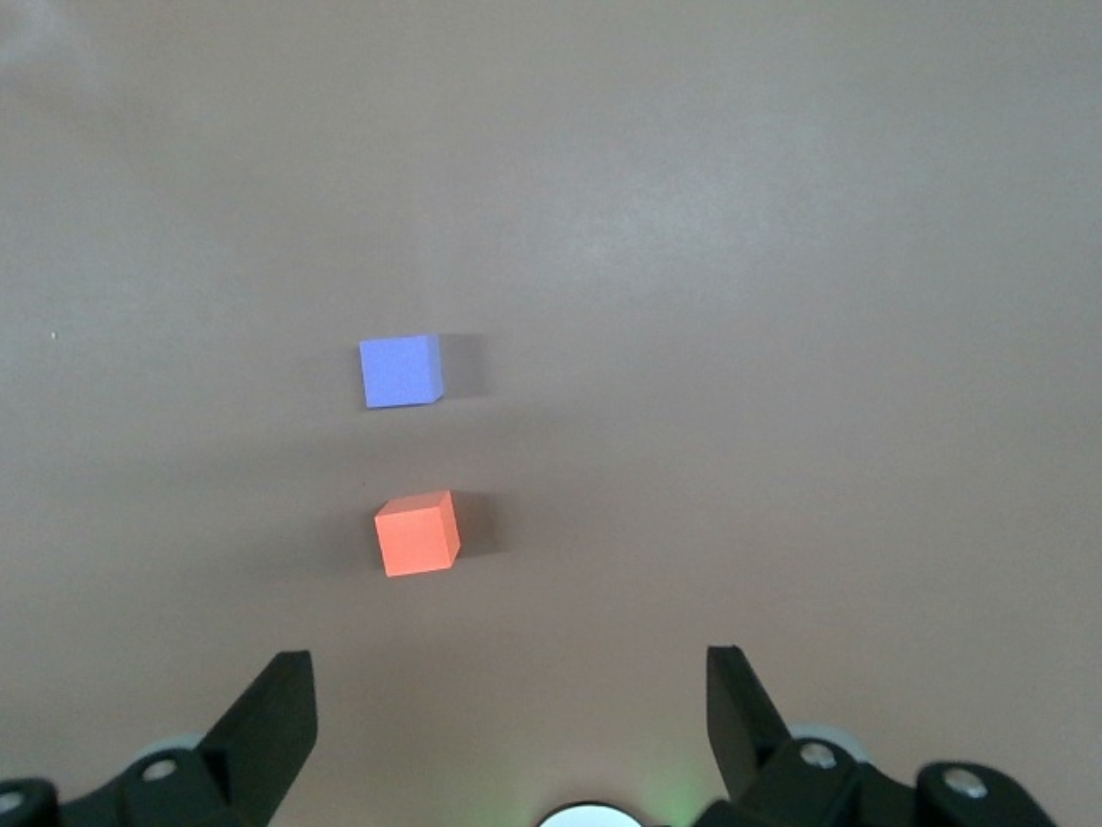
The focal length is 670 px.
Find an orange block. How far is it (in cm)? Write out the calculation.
Position in the image: (419, 534)
Edge pixels: (411, 497), (423, 570)
Size in pixels = sqrt((423 - 411)^2 + (570 - 497)^2) = 74 px
Real size ≈ 7.0 cm
Depth = focal length * real size / size in pixels = 670 * 7.0 / 74 = 63.4 cm
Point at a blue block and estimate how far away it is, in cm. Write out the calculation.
Position in the image: (403, 374)
Edge pixels: (364, 375), (439, 368)
Size in pixels = sqrt((439 - 364)^2 + (375 - 368)^2) = 75 px
Real size ≈ 6.7 cm
Depth = focal length * real size / size in pixels = 670 * 6.7 / 75 = 59.9 cm
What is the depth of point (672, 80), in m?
0.61
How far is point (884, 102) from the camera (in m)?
0.61
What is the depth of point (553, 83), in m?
0.61
